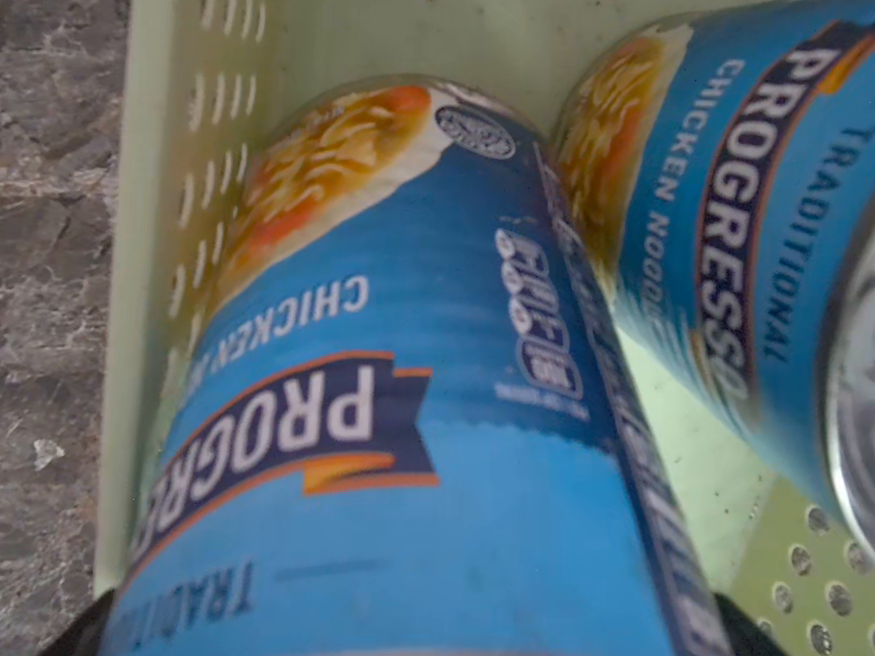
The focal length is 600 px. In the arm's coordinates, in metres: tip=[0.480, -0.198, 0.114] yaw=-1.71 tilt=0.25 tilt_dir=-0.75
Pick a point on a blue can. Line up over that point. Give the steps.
Blue can: pixel (392, 399)
Spot straight below the gripper: (369, 373)
Offset right in the image ~ -0.005 m (measured in the arm's xy plane; from this camera angle, the point appears right of the landing spot)
Offset up in the image ~ 0.042 m (measured in the arm's xy plane; from this camera angle, the point appears below the landing spot)
Image right, in the arm's axes = (cos(yaw), sin(yaw)) = (cos(-1.71), sin(-1.71)) = (-0.139, -0.990)
Image up, in the arm's axes = (-sin(yaw), cos(yaw)) = (0.990, -0.139)
Move = offset right * image right + offset up * image up = -0.005 * (-0.139, -0.990) + 0.042 * (0.990, -0.139) = (0.042, -0.001) m
New position = tip + move = (0.480, -0.198) + (0.042, -0.001) = (0.522, -0.199) m
Length of the move = sqrt(0.042**2 + (-0.001)**2) = 0.042 m
Lined up before moving (within 0.02 m)? 0.042 >= 0.02, so no
